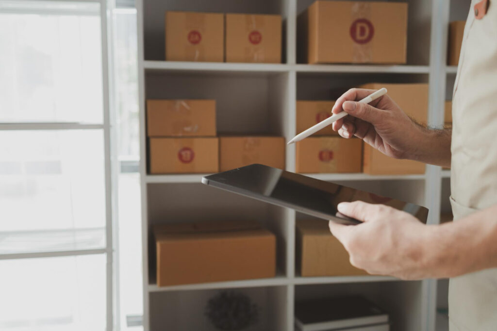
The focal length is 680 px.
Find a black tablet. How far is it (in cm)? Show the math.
Position in the image: (301, 192)
Edges: (206, 176), (426, 213)
Size in the image = √((426 − 206)² + (213 − 176)²) = 223 px
Physical size ≈ 31.5 cm
Depth = focal length × physical size / size in the image = 680 × 31.5 / 223 = 96.1 cm
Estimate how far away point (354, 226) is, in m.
0.888
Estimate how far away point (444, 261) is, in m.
0.851
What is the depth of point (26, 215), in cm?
138.3
